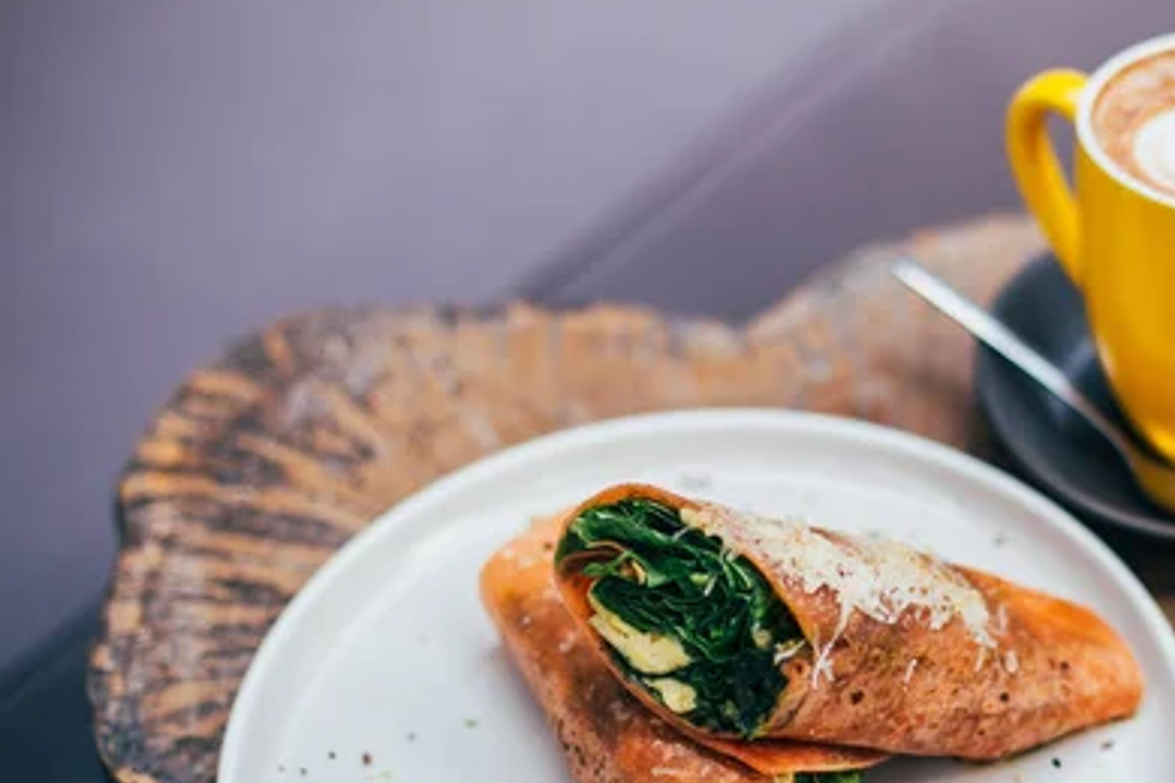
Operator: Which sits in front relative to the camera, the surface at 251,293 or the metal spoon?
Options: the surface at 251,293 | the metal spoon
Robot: the metal spoon
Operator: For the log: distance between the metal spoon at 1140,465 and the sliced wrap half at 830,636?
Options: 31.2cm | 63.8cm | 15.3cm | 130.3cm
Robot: 15.3cm
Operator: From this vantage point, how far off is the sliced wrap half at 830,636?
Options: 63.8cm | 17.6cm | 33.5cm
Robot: 63.8cm
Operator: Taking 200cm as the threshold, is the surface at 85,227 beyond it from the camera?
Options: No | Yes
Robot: No
